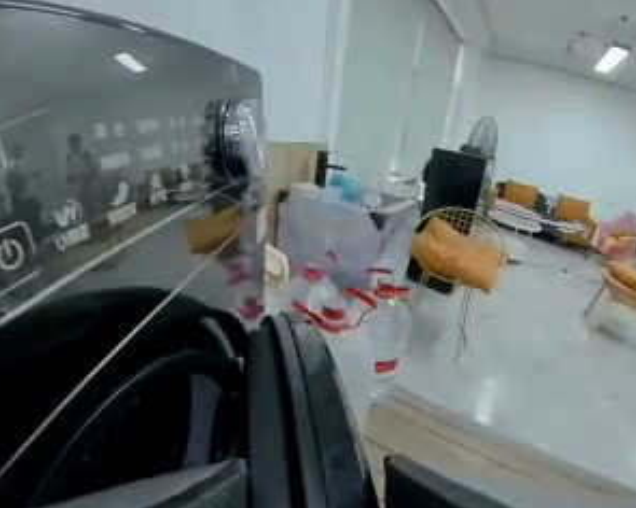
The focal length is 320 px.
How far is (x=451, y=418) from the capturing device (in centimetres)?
121.3

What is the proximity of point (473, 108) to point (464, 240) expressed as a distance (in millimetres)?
4344

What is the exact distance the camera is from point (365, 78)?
240.2 centimetres

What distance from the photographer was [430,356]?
5.707 feet

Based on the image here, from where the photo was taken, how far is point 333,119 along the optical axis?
5.658ft

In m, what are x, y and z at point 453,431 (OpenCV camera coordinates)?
(0.556, 0.706, 1.138)

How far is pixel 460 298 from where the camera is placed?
8.152 feet

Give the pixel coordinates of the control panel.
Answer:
(48, 220)

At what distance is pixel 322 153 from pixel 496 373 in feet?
5.01

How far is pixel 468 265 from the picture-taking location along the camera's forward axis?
162.8cm

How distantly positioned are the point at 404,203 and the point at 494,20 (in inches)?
174.75

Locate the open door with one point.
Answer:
(305,463)

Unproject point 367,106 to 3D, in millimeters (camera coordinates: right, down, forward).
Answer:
(396, -1197, 2555)

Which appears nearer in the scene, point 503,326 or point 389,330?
point 389,330

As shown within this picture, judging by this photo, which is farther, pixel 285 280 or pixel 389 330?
pixel 389 330

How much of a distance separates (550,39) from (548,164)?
1.96 meters

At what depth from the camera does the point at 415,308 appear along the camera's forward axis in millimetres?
2238

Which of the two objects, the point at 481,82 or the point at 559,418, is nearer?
the point at 559,418

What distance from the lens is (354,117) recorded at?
242.4 cm
